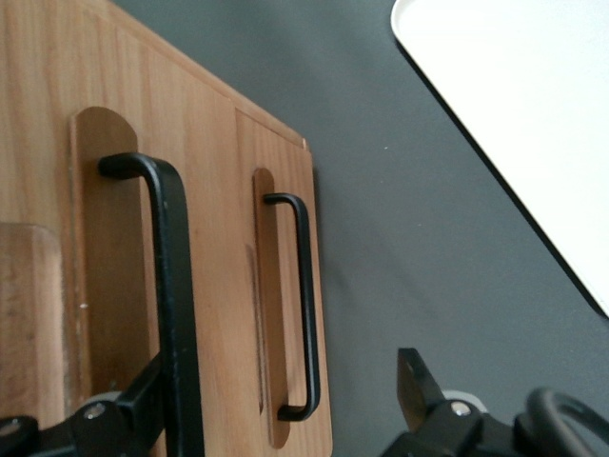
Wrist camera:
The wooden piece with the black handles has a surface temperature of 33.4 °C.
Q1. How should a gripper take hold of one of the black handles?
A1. Close the jaws around the bar, then pull gently.

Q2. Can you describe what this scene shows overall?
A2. A light wooden piece of furniture with two black bar handles stands on the left, against a plain grey surface. A white flat object with a rounded corner and a dark edge is at the upper right. Black gripper parts show along the bottom edge.

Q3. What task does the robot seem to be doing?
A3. Probably reaching for a handle to open it.

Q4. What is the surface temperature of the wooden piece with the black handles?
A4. Its surface temperature is 33.4 °C.

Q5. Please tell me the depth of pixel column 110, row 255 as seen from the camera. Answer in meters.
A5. 0.151 m

